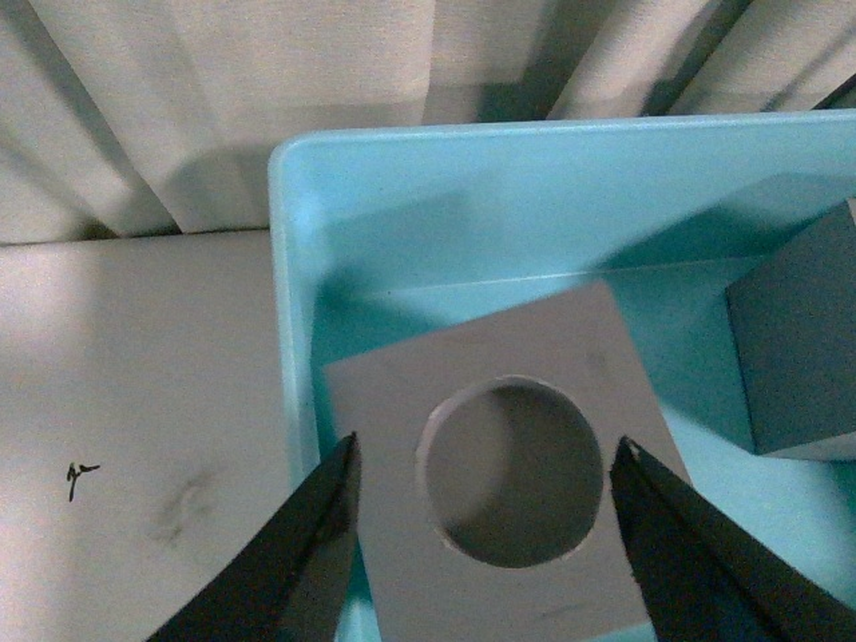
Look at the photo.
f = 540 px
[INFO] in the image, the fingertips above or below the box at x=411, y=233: Below
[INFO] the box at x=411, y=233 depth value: 23 cm
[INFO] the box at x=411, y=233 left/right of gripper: Left
